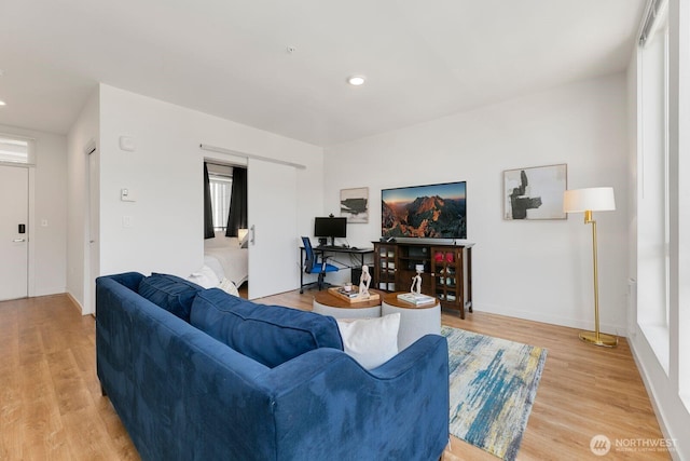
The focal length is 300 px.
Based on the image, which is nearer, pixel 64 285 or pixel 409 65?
pixel 409 65

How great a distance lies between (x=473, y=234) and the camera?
3.86 m

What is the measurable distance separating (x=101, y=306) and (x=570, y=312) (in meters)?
4.11

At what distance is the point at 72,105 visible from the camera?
3664 millimetres

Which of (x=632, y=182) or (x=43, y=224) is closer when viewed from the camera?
(x=632, y=182)

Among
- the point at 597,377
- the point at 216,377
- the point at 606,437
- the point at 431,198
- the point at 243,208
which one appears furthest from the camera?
the point at 243,208

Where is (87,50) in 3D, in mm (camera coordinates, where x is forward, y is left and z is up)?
(2494, 2116, 1482)

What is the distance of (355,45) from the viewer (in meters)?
2.46

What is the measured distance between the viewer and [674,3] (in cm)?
152

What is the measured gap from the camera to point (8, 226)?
4.42m

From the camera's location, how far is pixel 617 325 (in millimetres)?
2963

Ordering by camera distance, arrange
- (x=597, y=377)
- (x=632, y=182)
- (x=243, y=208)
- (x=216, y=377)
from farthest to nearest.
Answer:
(x=243, y=208) → (x=632, y=182) → (x=597, y=377) → (x=216, y=377)

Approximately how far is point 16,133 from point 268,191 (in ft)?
12.2

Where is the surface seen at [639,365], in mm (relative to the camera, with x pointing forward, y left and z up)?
(2246, -2185, -999)

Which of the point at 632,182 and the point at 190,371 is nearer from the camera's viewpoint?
the point at 190,371

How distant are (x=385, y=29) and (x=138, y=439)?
113 inches

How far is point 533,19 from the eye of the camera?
7.11 feet

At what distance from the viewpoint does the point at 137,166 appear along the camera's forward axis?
335cm

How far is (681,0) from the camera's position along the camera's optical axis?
4.78ft

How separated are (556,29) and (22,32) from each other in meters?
4.01

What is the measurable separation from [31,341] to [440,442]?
146 inches

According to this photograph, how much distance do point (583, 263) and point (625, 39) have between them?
200cm

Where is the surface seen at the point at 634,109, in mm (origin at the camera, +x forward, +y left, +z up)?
(2492, -2380, 993)
